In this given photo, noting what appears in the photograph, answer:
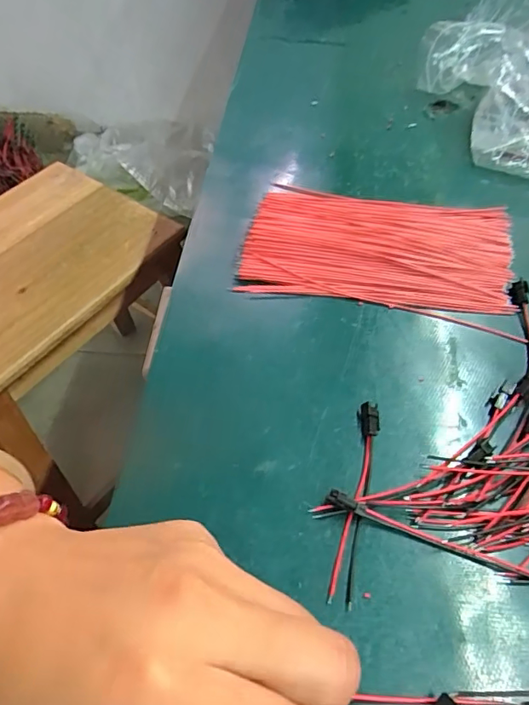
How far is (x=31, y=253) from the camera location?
66.5 cm

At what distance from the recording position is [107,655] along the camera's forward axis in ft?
0.405

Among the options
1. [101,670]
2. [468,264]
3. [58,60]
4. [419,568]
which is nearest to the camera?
[101,670]

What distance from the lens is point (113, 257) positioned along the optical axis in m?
0.649

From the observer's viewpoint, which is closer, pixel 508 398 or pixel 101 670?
pixel 101 670

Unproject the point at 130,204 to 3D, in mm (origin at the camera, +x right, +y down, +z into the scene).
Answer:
(-184, -203, 701)

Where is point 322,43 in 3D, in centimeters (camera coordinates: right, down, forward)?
(6.1, -32.3, 53.3)

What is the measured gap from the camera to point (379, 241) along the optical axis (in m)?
0.345

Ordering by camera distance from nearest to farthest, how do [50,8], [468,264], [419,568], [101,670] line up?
[101,670] → [419,568] → [468,264] → [50,8]

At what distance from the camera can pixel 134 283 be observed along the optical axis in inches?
26.90

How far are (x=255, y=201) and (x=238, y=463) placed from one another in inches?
8.28

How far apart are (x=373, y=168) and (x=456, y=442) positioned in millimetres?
239

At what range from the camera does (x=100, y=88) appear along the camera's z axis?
4.530ft

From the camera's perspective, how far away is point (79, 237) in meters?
0.680

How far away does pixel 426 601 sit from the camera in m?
0.227

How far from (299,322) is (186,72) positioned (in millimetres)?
1140

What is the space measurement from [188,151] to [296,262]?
1101mm

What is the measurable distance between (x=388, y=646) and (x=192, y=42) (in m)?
1.251

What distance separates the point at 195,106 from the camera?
1.290m

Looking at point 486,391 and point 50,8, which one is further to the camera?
point 50,8

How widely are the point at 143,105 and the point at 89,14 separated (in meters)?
0.235

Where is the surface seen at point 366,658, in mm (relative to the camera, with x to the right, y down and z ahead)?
(44, 130, 214)

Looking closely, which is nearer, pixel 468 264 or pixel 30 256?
pixel 468 264
